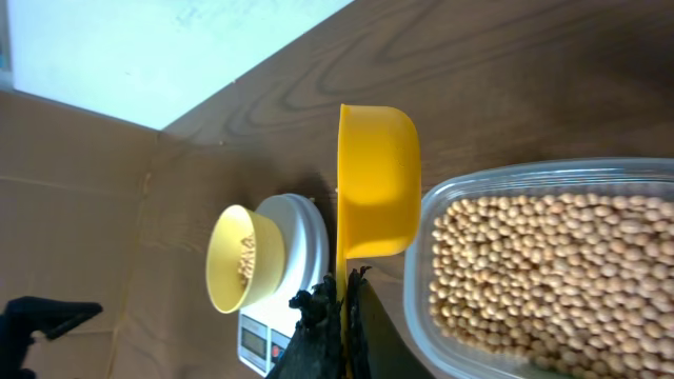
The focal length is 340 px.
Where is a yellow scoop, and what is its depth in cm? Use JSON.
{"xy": [377, 151], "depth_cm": 10.5}
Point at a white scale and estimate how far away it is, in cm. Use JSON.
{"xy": [268, 319], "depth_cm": 40.8}
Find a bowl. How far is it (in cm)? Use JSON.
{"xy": [239, 224], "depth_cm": 42.7}
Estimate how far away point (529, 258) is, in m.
0.20
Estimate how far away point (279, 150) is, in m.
0.51
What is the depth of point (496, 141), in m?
0.27
